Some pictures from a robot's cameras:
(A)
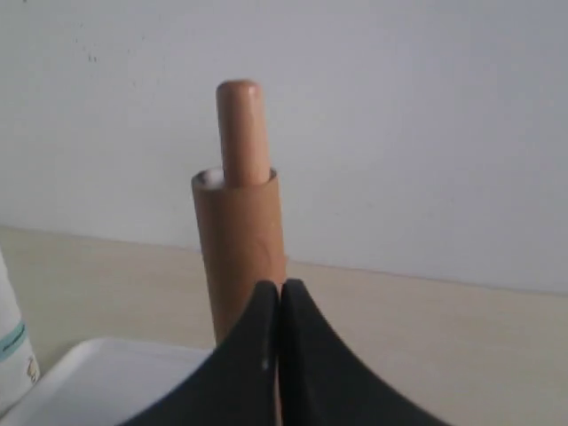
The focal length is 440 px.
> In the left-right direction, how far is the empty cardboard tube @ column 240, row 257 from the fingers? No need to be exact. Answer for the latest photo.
2 cm left
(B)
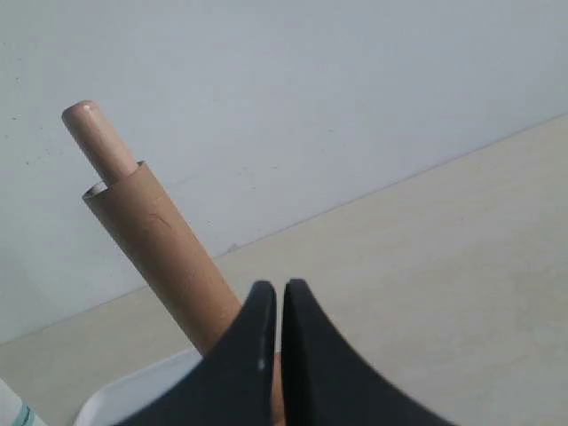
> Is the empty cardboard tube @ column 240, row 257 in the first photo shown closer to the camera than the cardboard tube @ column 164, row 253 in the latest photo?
Yes
